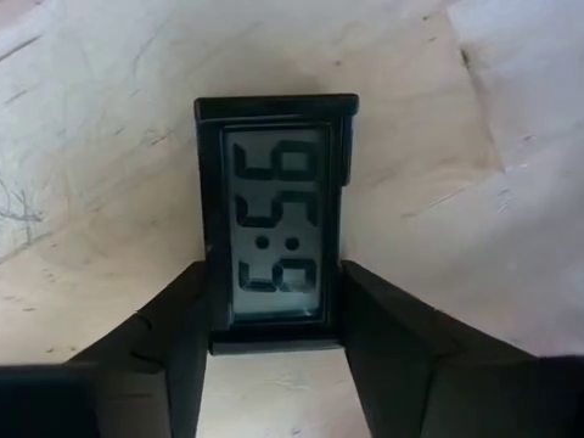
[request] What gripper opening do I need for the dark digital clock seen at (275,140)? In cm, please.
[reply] 3.2 cm
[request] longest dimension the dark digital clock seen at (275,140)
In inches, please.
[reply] 2.5 in
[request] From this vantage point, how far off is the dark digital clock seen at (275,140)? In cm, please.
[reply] 8.9 cm
